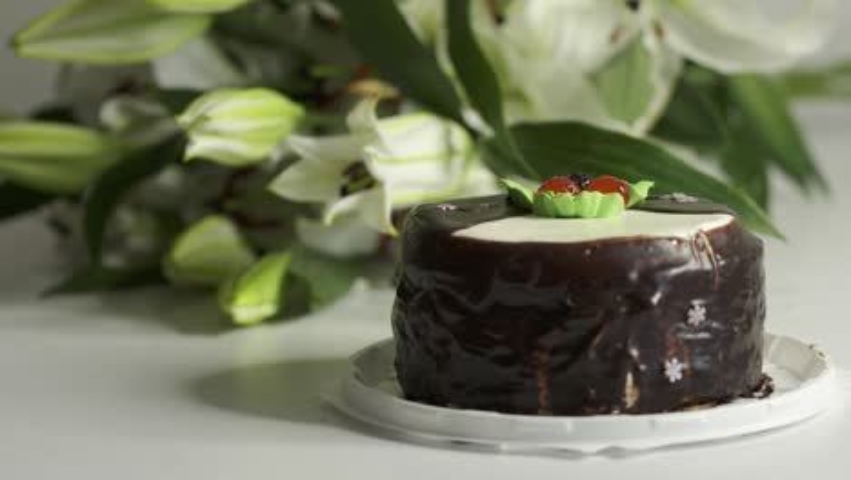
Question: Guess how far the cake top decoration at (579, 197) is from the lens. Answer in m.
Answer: The distance from the camera to the cake top decoration at (579, 197) is 1.399 metres.

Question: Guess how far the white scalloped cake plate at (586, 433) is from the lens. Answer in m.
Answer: The distance from the camera to the white scalloped cake plate at (586, 433) is 1.329 metres.

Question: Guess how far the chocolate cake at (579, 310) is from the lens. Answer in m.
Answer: The distance from the camera to the chocolate cake at (579, 310) is 1.356 metres.

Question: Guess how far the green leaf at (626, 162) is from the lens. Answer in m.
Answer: The distance from the camera to the green leaf at (626, 162) is 1.621 metres.

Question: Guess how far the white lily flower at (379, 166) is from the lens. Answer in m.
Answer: The distance from the camera to the white lily flower at (379, 166) is 1.660 metres.

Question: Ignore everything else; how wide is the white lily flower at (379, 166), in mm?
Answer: Side to side, the width of the white lily flower at (379, 166) is about 76 millimetres.

